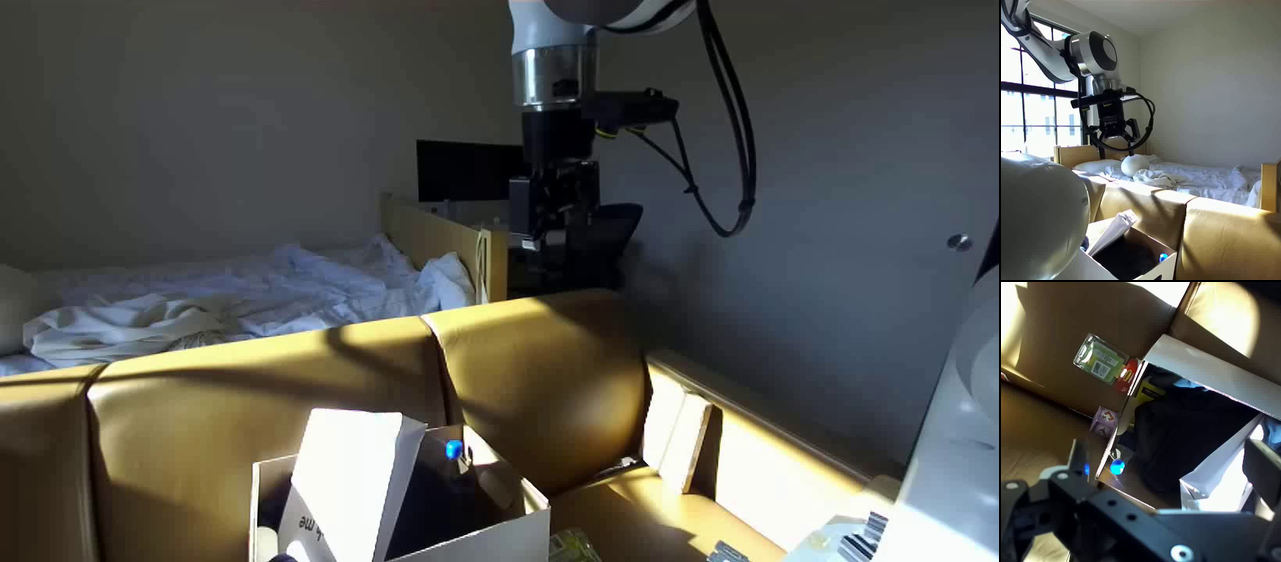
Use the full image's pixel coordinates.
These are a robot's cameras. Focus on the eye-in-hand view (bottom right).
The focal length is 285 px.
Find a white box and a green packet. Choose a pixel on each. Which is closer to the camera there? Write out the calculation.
White box: pixel (1213, 366), depth: about 64.9 cm
Green packet: pixel (1101, 358), depth: about 75.6 cm
Comparison: 64.9 < 75.6
Answer: white box
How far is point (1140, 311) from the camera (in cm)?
71.5
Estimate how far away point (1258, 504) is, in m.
0.67
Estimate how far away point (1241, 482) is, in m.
0.51
